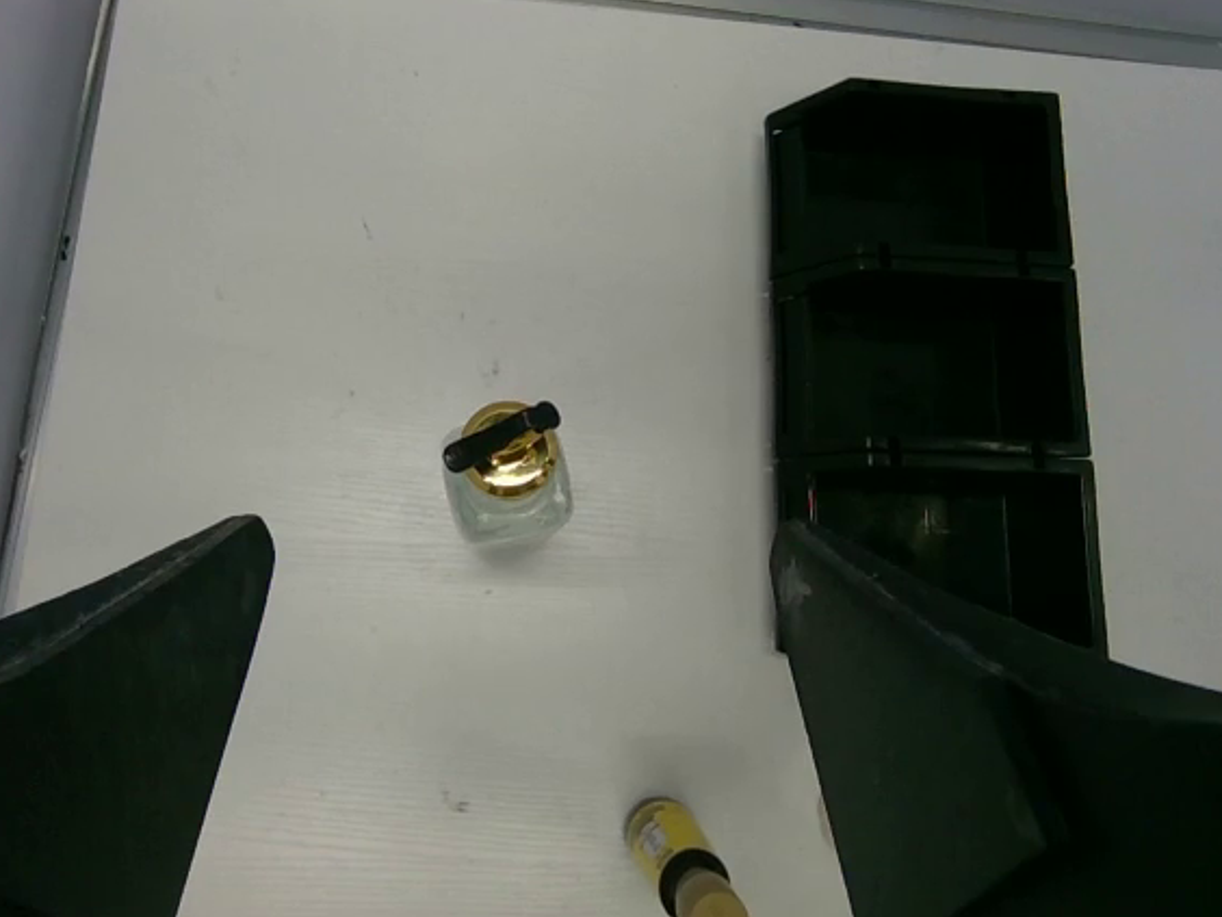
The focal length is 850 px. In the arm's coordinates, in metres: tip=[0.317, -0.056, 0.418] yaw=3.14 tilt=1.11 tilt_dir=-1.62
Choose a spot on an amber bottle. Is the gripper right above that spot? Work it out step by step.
Amber bottle: pixel (685, 870)
Going straight down, the gripper lands at: (487, 598)
Offset right in the picture ≈ 0.096 m
Offset up in the picture ≈ -0.132 m
Picture right, in the arm's axes = (cos(yaw), sin(yaw)) = (cos(3.14), sin(3.14)) = (-1.000, 0.002)
Picture up, in the arm's axes = (-sin(yaw), cos(yaw)) = (-0.002, -1.000)
Move = offset right × picture right + offset up × picture up = 0.096 × (-1.000, 0.002) + (-0.132) × (-0.002, -1.000) = (-0.096, 0.132) m
New position = tip + move = (0.317, -0.056) + (-0.096, 0.132) = (0.221, 0.076) m
Distance to move = √((-0.096)² + 0.132²) = 0.163 m
Lined up (within 0.02 m)? 0.163 ≥ 0.02, so no
